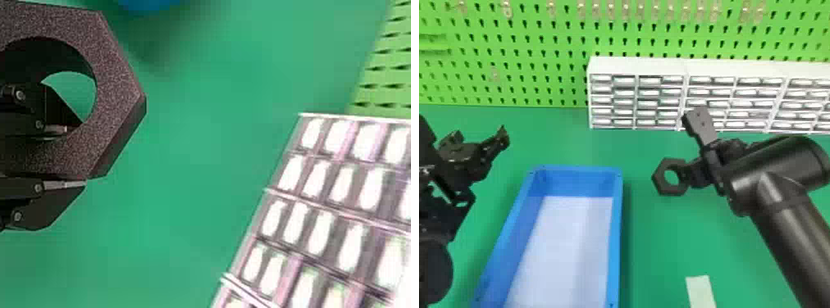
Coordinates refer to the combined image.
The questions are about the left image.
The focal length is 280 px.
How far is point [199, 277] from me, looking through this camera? Looks like 42.5cm.
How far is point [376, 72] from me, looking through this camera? Looks like 64.8cm.
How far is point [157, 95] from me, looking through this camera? Looks like 31.8cm.
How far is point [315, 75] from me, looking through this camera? Looks like 53.7cm.
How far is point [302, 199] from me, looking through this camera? Looks like 44.0cm.
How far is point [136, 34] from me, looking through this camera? Looks like 28.9cm.
